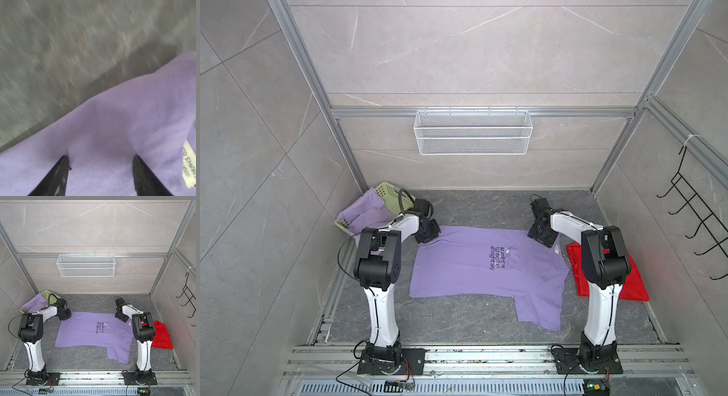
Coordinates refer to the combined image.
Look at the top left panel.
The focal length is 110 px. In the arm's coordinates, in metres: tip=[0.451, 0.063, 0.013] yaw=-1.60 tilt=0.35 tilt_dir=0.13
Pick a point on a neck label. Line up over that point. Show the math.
Neck label: at (191, 166)
Where the gripper would land: (99, 160)
Offset right in the image ~ 0.079 m
Offset up in the image ~ -0.004 m
Image right, in the arm's axes = (cos(yaw), sin(yaw)) = (cos(-1.60), sin(-1.60)) = (-0.029, -1.000)
Image up, in the arm's axes = (-sin(yaw), cos(yaw)) = (1.000, -0.029)
Move = offset right * image right + offset up * image up = 0.079 * (-0.029, -1.000) + (-0.004) * (1.000, -0.029) = (-0.006, -0.079) m
Target = tip + move = (0.451, 0.063) + (-0.006, -0.079) = (0.445, -0.016) m
Distance to move = sqrt((-0.006)**2 + (-0.079)**2) = 0.079 m
Already lined up (within 0.02 m)? 0.079 >= 0.02, so no
